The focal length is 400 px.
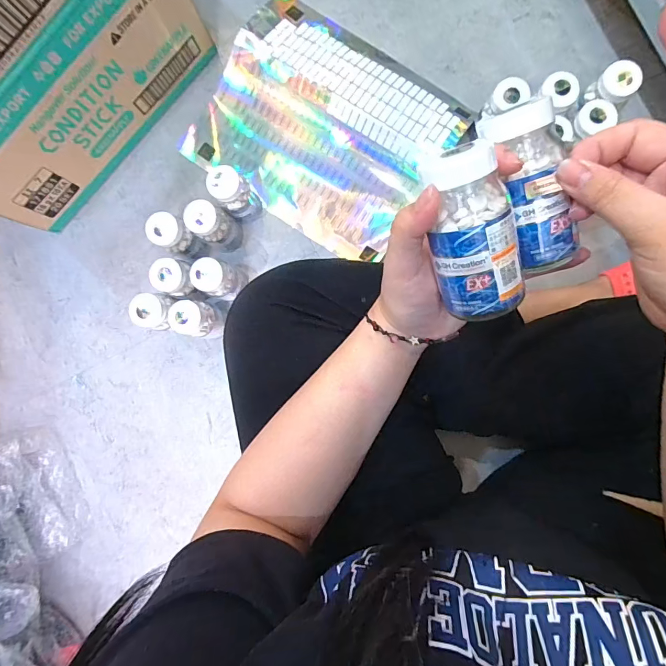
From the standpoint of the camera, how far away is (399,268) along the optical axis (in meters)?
0.24

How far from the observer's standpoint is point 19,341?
0.61 metres

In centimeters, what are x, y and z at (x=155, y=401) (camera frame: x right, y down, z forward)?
(-26.4, 10.3, 59.6)

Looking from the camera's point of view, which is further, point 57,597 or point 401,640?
point 57,597

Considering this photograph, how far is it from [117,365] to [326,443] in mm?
440

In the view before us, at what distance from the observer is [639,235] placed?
19.8cm

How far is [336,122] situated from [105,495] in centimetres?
64.1

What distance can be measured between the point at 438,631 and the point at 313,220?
503mm

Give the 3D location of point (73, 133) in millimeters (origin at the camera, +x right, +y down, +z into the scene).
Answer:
(-335, -257, 515)

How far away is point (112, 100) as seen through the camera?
0.52 meters

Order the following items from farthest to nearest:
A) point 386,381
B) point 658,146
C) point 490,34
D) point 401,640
point 490,34
point 386,381
point 658,146
point 401,640

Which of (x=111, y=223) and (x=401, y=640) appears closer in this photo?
(x=401, y=640)

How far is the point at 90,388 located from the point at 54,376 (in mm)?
61

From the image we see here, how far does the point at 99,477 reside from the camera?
0.60m

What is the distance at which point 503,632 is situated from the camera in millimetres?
211

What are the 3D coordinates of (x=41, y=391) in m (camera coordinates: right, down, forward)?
(-0.446, 0.089, 0.610)

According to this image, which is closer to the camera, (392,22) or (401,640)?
(401,640)

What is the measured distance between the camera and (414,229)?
0.739 ft

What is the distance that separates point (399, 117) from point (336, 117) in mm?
87

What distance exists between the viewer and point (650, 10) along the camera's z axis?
44.7 centimetres

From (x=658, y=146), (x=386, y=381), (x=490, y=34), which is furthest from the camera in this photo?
(x=490, y=34)

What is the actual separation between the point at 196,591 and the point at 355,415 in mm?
148

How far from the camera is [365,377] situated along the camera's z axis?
296 millimetres
